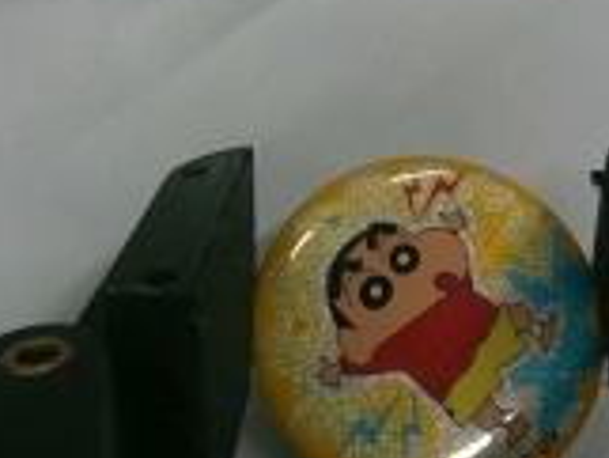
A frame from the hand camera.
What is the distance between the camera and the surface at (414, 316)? 3.6 in.
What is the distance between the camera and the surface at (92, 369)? 2.7 in.
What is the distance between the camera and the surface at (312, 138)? 5.2 in.
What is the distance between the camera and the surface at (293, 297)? 3.6 in.
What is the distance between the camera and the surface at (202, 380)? 2.9 in.
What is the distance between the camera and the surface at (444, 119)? 5.2 in.
